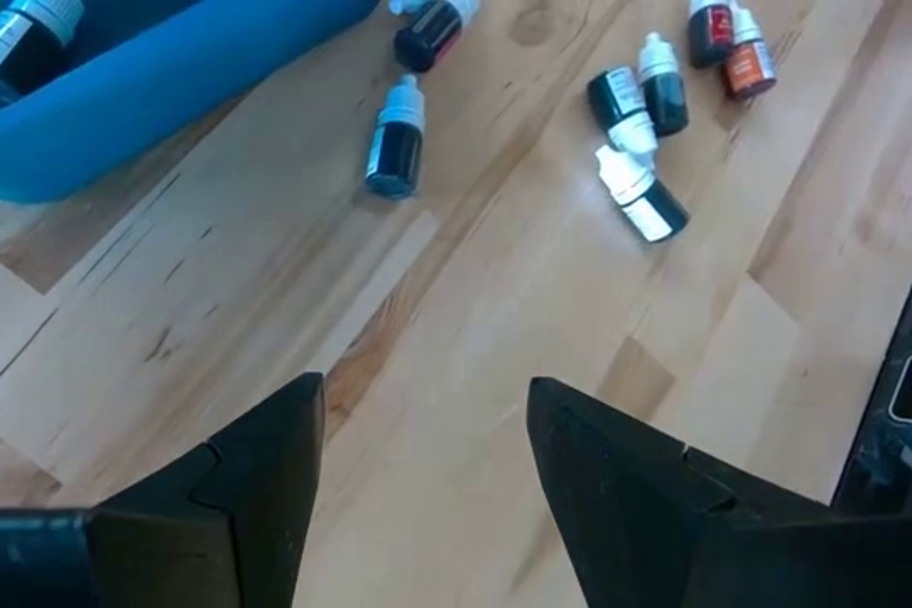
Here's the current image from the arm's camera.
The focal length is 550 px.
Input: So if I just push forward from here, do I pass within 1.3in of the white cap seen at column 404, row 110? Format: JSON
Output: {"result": false}
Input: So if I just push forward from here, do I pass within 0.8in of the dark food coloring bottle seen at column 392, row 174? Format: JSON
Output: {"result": false}
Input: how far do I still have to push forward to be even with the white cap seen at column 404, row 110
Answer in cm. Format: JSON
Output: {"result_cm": 12.1}
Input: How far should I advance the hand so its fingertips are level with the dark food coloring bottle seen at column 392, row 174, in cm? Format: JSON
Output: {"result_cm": 10.6}
